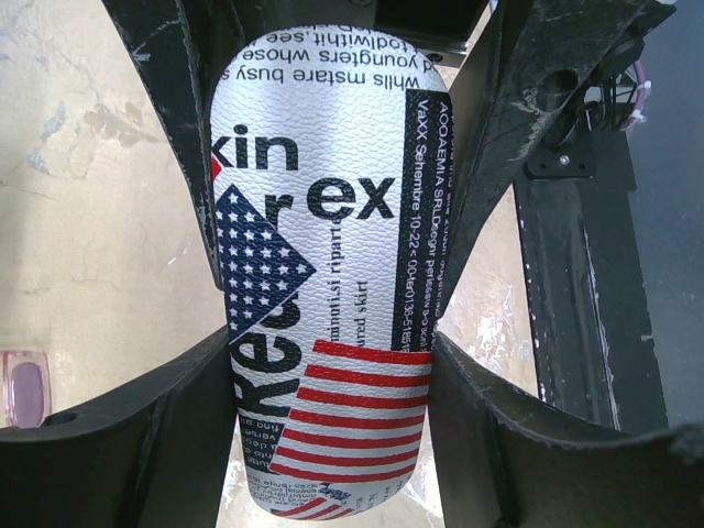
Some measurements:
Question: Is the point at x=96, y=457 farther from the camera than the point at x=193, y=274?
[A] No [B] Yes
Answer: [A] No

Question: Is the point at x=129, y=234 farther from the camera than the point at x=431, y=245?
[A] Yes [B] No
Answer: [A] Yes

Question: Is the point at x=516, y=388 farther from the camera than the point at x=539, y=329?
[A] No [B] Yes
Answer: [A] No

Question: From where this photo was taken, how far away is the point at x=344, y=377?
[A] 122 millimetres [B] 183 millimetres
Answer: [A] 122 millimetres

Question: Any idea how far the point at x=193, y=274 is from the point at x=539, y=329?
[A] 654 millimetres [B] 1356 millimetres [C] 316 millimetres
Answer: [C] 316 millimetres

